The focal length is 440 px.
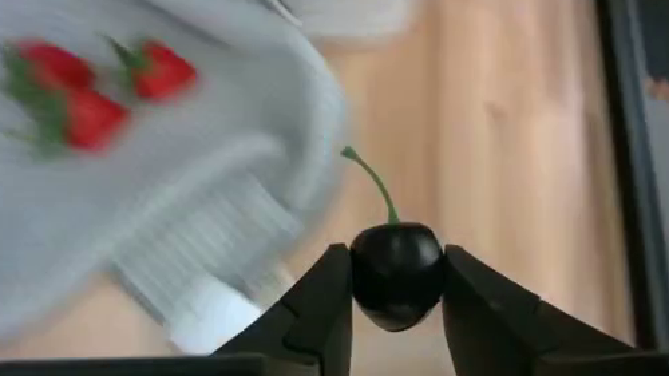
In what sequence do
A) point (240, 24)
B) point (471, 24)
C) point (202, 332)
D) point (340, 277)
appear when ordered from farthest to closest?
1. point (471, 24)
2. point (240, 24)
3. point (202, 332)
4. point (340, 277)

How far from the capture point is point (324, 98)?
237 mm

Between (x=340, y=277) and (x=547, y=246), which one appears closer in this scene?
(x=340, y=277)

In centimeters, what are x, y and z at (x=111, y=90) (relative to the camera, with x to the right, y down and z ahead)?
(-12.3, -5.4, 24.8)

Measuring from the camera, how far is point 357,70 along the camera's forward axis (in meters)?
0.283

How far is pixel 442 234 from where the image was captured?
0.260m

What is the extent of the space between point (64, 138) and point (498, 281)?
0.742 feet

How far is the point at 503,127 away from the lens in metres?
0.290

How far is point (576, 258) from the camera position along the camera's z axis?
10.66 inches

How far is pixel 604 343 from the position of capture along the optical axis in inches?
2.27

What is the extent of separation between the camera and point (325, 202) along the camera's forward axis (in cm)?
24.4

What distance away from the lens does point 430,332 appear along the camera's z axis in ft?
0.795

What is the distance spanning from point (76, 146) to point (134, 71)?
48 millimetres

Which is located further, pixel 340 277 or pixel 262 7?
pixel 262 7

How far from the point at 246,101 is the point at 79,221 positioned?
10.7 centimetres

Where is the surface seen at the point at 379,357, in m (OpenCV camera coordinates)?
(0.024, 0.092, 0.233)

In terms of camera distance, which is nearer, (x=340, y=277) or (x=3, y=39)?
(x=340, y=277)

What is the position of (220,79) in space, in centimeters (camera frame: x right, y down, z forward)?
(-6.7, -6.4, 26.1)

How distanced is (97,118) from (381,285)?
0.189 m

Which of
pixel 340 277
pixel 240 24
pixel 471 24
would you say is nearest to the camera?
pixel 340 277

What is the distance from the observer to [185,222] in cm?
23.1

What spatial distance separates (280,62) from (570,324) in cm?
21.4

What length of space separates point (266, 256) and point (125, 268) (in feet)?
0.226
